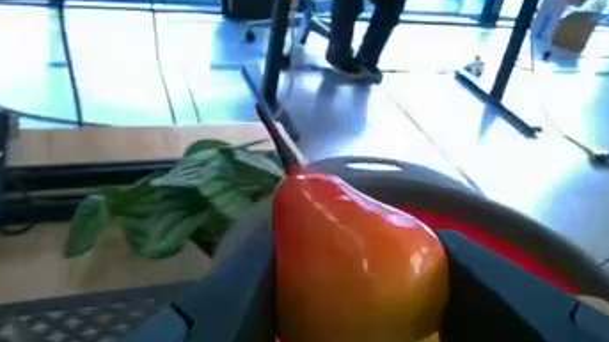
**Compute the depth of the point at (457, 124) in camera coordinates.**
~289.8 centimetres.

**Compute the depth of the orange-red pear-shaped fruit at (354, 268) in camera coordinates.**
~8.9 centimetres.

**Compute the depth of the point at (602, 218) in camera coordinates.**
~235.8 centimetres.

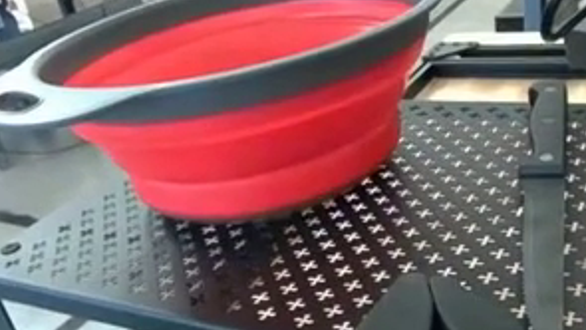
**Compute the depth of the black rack at (386, 229) in camera coordinates.**
~27.2 centimetres.

**Compute the depth of the point at (96, 203) in camera coordinates.**
~35.6 centimetres.

**Compute the depth of the point at (64, 146) in camera coordinates.**
~349.3 centimetres.

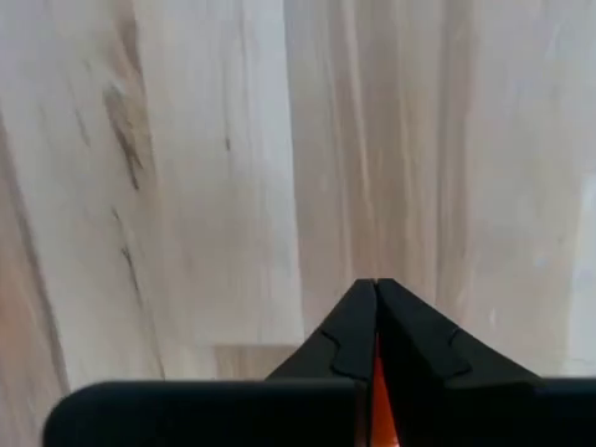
**Compute the depth of the point at (574, 55) in camera coordinates.**
~10.6 centimetres.

**Compute the depth of the point at (3, 196) in camera coordinates.**
~14.2 centimetres.

**Compute the depth of the point at (185, 52) in camera coordinates.**
~12.2 centimetres.

